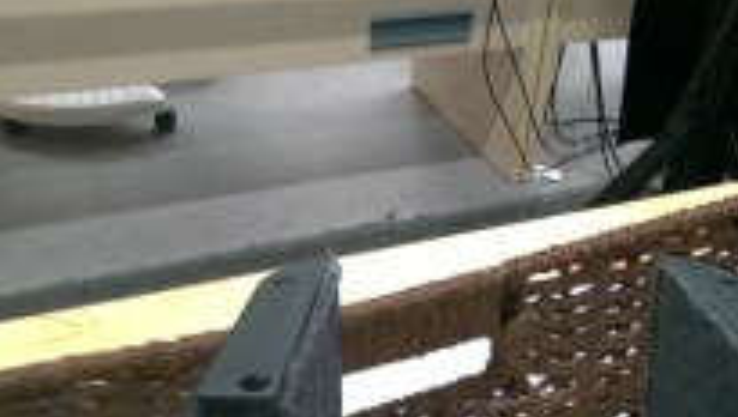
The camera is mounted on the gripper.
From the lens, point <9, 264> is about 4.9 ft away.
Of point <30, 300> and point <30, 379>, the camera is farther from point <30, 300>.
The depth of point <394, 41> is 5.1 ft.
